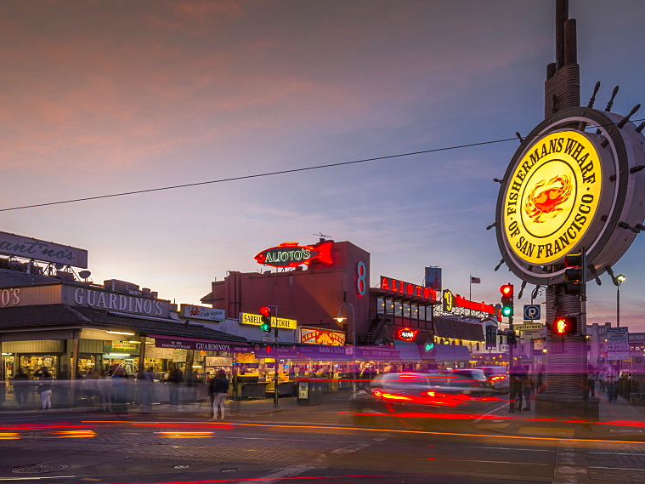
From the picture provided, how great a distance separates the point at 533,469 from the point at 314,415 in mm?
14172

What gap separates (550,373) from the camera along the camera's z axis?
2285cm

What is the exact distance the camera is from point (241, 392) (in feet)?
115

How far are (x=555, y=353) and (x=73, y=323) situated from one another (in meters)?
22.4

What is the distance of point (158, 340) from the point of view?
33028mm

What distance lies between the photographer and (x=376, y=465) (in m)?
12.0

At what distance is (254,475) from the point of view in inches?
429

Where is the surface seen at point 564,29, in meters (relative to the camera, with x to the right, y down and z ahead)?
(9.25, -8.11, 23.93)

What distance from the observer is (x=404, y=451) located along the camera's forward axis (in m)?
14.0

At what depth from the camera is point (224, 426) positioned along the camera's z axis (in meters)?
20.1

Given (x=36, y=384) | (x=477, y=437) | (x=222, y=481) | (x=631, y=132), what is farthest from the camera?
(x=36, y=384)

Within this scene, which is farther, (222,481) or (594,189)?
(594,189)

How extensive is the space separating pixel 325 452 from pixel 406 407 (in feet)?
21.8

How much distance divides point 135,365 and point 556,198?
25.6 meters

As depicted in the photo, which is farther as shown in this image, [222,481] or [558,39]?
[558,39]

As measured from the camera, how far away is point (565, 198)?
73.8 ft

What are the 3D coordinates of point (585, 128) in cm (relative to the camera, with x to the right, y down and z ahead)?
(924, -400, 2194)

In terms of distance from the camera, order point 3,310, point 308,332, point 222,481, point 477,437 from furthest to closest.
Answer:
point 308,332 > point 3,310 > point 477,437 > point 222,481

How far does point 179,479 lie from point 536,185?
17.9m

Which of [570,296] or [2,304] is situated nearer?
[570,296]

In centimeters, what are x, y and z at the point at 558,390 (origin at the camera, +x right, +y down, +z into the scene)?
(854, 535, 2237)

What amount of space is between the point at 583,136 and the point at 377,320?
4915 centimetres

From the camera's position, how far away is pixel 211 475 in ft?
35.8
